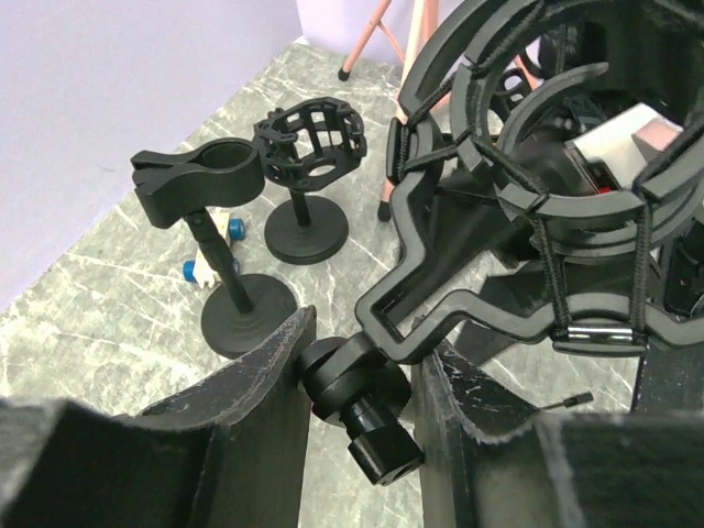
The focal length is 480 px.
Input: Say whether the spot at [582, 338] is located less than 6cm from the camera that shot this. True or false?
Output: false
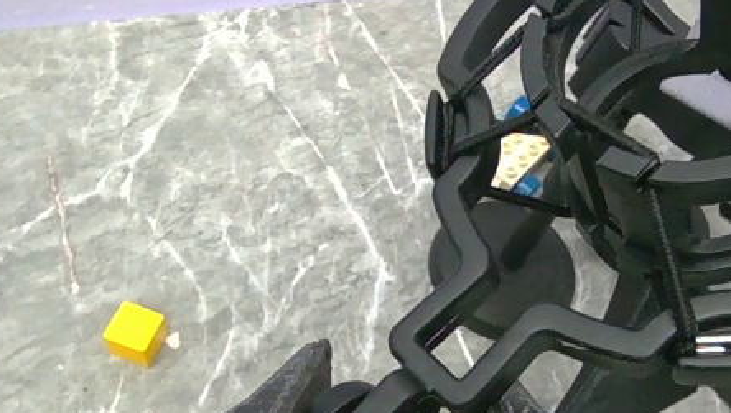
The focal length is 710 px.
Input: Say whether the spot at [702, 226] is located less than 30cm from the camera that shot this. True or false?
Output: true
